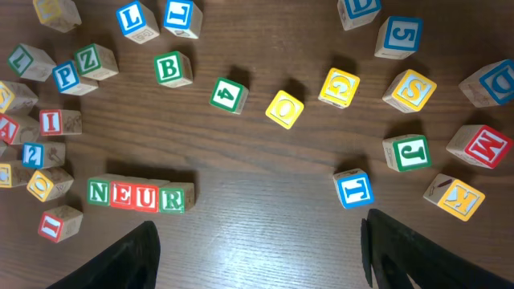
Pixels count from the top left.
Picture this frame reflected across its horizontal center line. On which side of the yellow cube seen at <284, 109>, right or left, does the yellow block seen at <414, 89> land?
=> right
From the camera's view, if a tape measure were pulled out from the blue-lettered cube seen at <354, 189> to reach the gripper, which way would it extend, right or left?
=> left
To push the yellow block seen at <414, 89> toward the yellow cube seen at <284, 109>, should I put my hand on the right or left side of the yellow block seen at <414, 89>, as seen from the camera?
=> right
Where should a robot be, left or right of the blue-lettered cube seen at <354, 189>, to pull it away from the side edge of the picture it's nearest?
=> left
